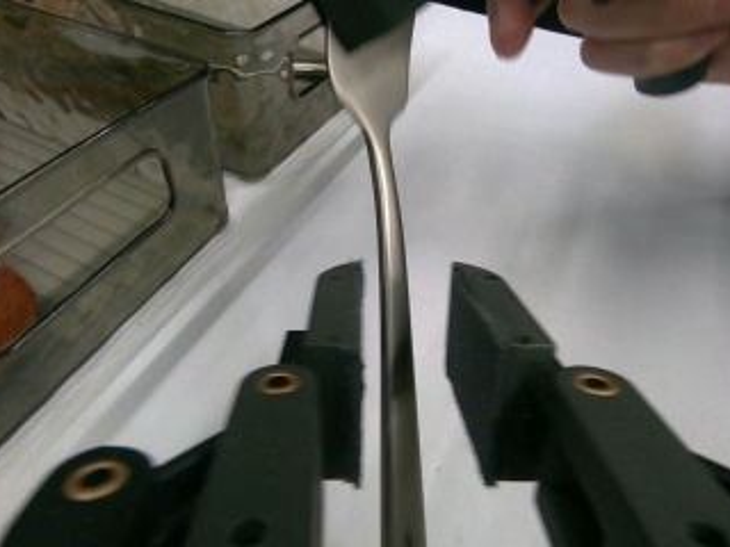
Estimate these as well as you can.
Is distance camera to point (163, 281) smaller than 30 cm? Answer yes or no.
yes
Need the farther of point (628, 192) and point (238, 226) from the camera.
point (628, 192)
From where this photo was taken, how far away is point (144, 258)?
about 19.0 cm
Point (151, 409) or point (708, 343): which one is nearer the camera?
point (151, 409)
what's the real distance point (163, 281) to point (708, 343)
about 23.4 cm
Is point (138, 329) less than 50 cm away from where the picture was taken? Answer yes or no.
yes
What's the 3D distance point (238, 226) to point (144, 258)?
about 5.5 cm
